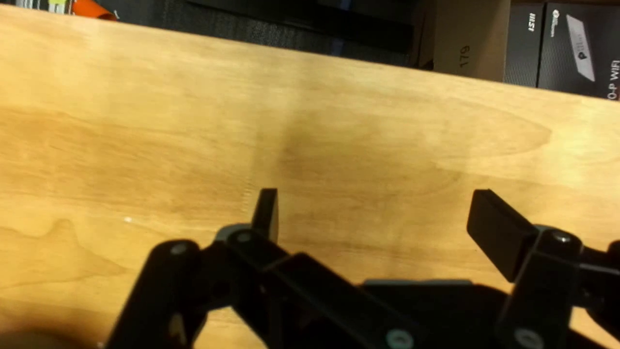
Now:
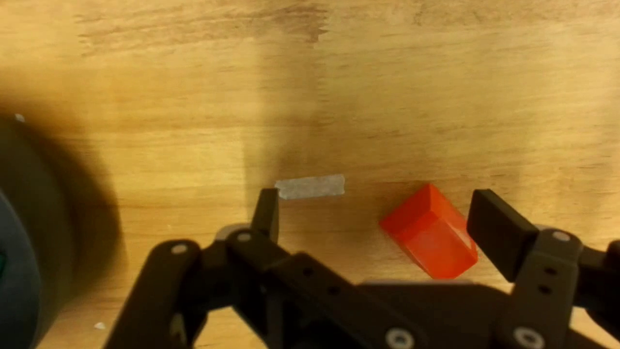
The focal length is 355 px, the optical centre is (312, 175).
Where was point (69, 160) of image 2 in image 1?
out of view
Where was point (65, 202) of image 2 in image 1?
out of view
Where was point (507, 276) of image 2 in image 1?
on the gripper
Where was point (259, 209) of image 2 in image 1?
on the gripper
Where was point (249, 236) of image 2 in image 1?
on the gripper
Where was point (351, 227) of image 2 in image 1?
out of view
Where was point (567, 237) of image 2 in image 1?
on the gripper
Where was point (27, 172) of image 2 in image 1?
out of view
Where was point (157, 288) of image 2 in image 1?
on the gripper
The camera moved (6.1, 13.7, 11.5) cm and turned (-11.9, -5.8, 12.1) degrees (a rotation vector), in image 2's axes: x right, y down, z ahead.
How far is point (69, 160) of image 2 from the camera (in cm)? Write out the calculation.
Same point in image 1: out of view, so can't triangulate
Depth ≈ 21.5 cm
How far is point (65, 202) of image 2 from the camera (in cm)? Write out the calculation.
Same point in image 1: out of view, so can't triangulate
Depth ≈ 19.4 cm
